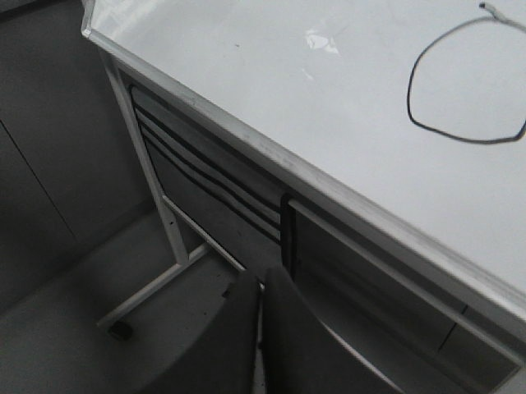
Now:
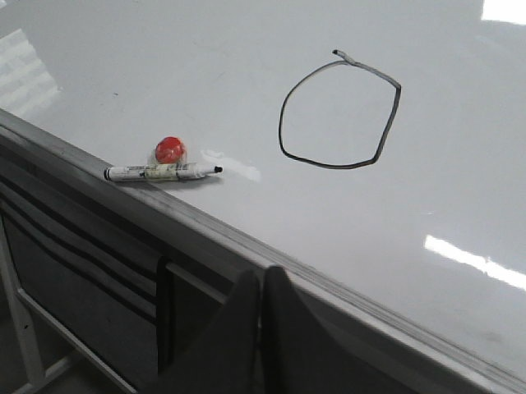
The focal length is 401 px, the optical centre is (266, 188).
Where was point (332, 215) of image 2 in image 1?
[462, 191]
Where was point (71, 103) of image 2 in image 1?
[195, 52]
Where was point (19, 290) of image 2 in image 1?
[163, 196]
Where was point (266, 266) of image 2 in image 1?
[388, 233]
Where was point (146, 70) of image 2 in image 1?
[265, 18]
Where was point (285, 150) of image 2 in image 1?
[413, 118]
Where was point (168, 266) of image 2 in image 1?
[290, 202]
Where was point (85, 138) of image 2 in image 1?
[211, 90]
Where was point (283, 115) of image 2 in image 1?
[414, 78]
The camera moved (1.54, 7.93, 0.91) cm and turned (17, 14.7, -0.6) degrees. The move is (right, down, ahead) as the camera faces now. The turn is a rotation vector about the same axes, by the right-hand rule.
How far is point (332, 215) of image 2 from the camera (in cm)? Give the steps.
In image 1: (462, 191)
Lens distortion: small
Corrected for the turn = (462, 191) rotated by (-17, -14.7, 0.6) degrees = (351, 310)
Shift in y = 310 − 215 = 95 px
Pixels from centre = 310 − 188 = 122 px
Depth = (focal length × move down − pixels from centre × move ahead) ÷ shift = (401 × 7.93 − 122 × 0.91) ÷ 95 = (3179.93 − 111.02) ÷ 95 = 3068.91 ÷ 95 = 32.3 cm
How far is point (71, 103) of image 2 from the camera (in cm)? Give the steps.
In image 1: (195, 52)
Lens distortion: small
Corrected for the turn = (195, 52) rotated by (-17, -14.7, 0.6) degrees = (89, 170)
Shift in y = 170 − 103 = 67 px
Pixels from centre = 170 − 188 = -18 px
Depth = (focal length × move down − pixels from centre × move ahead) ÷ shift = (401 × 7.93 − (-18) × 0.91) ÷ 67 = (3179.93 − (-16.38)) ÷ 67 = 3196.31 ÷ 67 = 47.7 cm
